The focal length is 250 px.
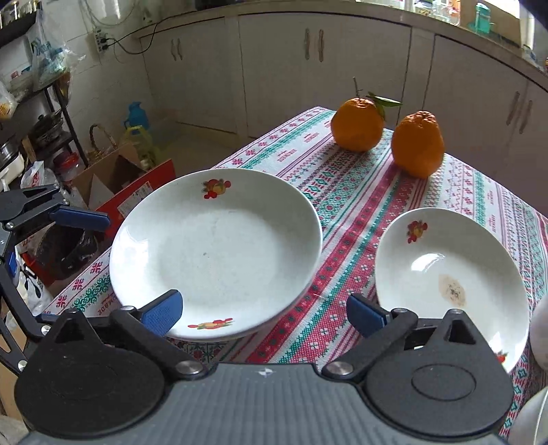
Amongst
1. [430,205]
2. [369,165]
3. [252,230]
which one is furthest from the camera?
[369,165]

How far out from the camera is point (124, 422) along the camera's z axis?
0.03 metres

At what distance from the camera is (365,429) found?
3.4cm

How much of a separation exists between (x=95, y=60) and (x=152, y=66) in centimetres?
40.9

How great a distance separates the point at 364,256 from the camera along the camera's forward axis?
0.23 metres

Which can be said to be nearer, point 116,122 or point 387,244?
point 387,244

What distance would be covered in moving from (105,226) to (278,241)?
0.16 m

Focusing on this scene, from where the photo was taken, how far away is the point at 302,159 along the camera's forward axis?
0.34m

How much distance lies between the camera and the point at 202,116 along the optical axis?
1413 mm

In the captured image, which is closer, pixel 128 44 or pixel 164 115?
pixel 128 44

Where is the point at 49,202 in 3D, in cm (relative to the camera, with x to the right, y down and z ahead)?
(-18.4, -2.8, 15.9)

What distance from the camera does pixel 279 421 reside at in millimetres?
37

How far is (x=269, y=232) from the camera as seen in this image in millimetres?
241

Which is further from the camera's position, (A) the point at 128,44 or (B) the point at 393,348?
(A) the point at 128,44

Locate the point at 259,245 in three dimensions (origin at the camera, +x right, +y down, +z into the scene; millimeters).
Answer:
(-5, 10, 235)

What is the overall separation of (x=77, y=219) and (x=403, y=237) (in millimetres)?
296

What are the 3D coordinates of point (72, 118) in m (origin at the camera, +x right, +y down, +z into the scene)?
(-1.166, -0.706, 1.090)

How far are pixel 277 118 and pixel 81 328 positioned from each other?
1244mm

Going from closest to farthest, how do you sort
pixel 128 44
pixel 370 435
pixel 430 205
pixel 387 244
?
pixel 370 435
pixel 387 244
pixel 430 205
pixel 128 44

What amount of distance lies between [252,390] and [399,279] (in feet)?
0.66

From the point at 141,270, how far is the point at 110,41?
1.66 metres

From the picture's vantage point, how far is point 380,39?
0.63 metres

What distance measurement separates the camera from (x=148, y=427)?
3.3 centimetres
